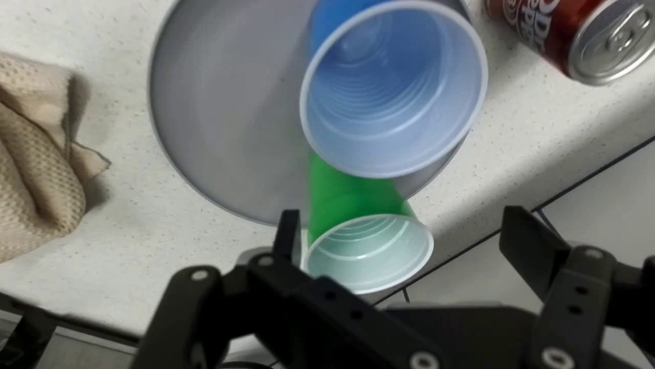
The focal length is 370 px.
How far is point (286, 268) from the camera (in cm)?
10.7
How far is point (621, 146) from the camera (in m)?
0.400
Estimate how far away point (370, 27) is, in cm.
27.1
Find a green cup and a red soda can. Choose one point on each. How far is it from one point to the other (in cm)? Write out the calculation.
Green cup: at (369, 241), depth: about 31.3 cm
Red soda can: at (592, 35), depth: about 19.4 cm
Offset in the image plane: about 16.4 cm
Depth offset = 31.3 - 19.4 = 11.9 cm
Total distance = sqrt(offset in the image plane^2 + depth offset^2) = sqrt(16.4^2 + 11.9^2) = 20.3 cm
